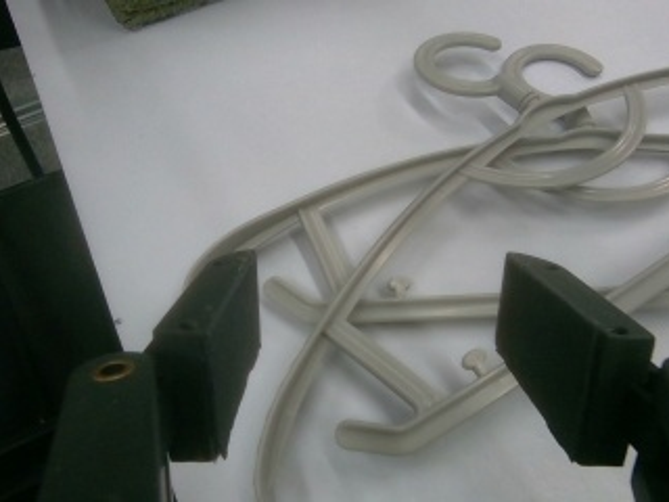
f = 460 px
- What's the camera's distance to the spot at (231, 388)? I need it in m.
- 0.079 m.
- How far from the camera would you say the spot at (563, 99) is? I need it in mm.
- 247 mm.
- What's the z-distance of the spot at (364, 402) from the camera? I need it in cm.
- Somewhere near 18.8 cm.
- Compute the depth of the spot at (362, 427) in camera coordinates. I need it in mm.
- 169 mm, roughly.
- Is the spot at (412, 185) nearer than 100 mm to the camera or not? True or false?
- false
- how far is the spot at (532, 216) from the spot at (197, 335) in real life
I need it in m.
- Just about 0.206 m.
